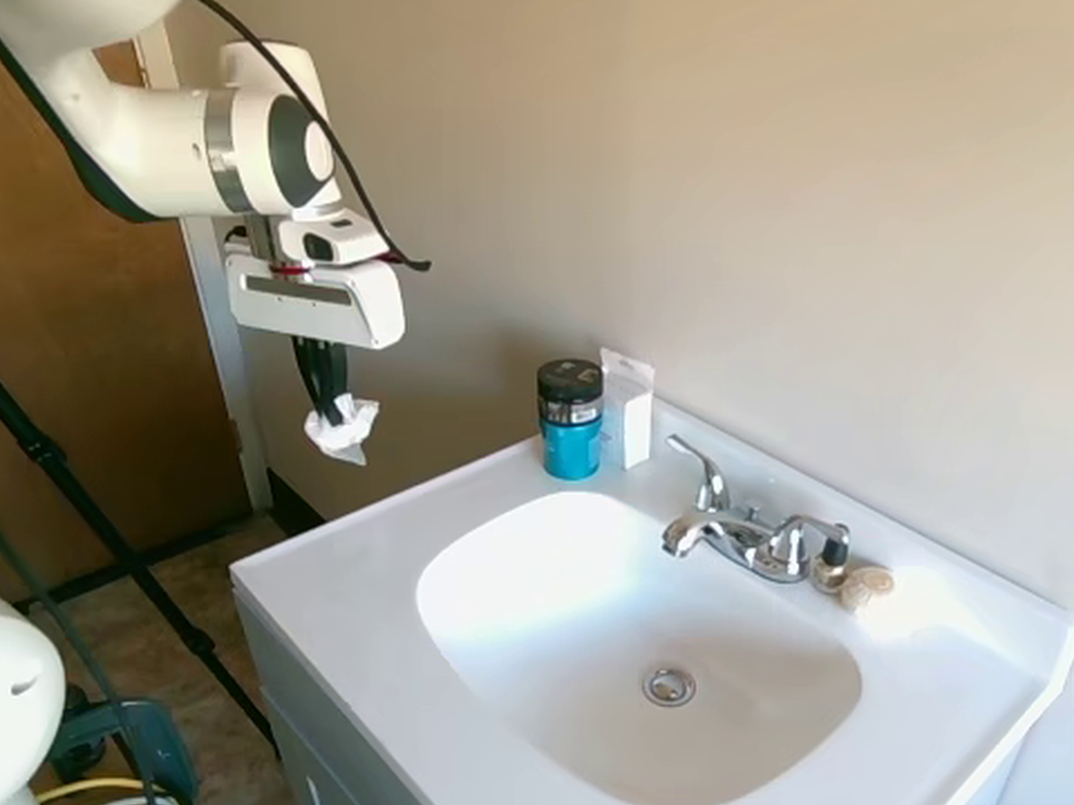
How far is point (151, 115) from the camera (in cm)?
66.3
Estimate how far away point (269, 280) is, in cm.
84.9
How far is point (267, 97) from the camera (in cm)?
68.1
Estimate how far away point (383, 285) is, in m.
0.81
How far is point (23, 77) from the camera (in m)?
0.56
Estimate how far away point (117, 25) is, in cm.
49.4
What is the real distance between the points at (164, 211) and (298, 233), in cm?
11.0
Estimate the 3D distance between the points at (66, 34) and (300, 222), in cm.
28.1
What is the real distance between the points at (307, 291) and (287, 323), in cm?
4.8
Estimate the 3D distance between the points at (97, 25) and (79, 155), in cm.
18.7
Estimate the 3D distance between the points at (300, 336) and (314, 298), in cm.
5.7
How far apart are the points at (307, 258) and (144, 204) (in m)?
0.13
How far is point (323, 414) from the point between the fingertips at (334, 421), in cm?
1.5
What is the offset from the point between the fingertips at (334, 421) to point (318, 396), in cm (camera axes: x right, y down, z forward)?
-0.8, -2.3, -2.2
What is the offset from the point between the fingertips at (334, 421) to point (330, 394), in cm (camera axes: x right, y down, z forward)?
0.6, -2.5, -3.1
